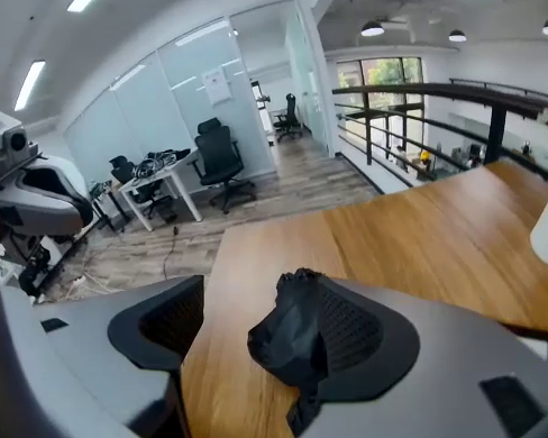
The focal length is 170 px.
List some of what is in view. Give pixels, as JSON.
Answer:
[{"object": "umbrella", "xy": [291, 337]}]

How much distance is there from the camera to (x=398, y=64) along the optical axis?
363.6cm

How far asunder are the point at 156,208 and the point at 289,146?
278.6 cm

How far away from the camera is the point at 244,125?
2138 mm

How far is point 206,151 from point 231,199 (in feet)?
2.410

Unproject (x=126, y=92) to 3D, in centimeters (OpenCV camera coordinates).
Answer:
(-228.9, -186.2, 164.0)

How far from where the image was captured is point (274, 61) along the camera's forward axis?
3.189 m

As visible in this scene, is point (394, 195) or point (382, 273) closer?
point (382, 273)

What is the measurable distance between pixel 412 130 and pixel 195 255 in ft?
25.332

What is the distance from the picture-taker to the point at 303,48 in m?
1.654

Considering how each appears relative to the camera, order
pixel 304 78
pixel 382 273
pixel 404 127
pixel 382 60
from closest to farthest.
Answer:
pixel 382 273
pixel 304 78
pixel 382 60
pixel 404 127

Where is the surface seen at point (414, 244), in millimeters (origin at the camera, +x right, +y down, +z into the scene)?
(257, 54, 267)

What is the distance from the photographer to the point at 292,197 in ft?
6.148

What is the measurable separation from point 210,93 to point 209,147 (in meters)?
0.770

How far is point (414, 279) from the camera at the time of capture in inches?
8.87

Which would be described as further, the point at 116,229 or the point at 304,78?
the point at 116,229

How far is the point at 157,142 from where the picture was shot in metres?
2.203

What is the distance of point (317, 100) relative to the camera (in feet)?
6.826
